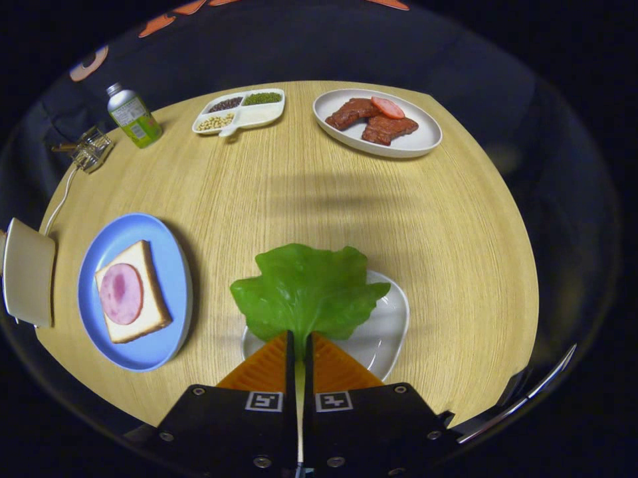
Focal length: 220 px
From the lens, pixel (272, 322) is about 14 cm away.
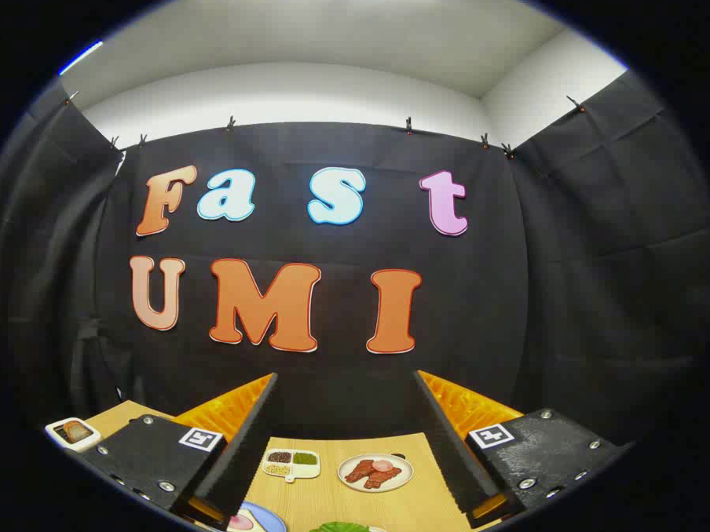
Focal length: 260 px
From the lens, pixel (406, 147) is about 87 cm away.
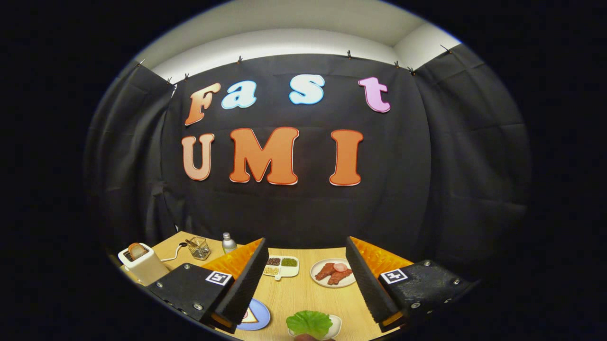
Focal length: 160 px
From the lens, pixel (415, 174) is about 68 cm away.
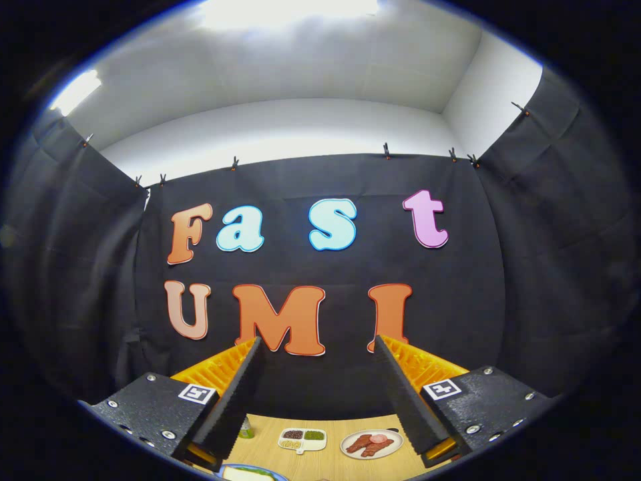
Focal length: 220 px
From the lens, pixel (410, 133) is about 157 cm away.
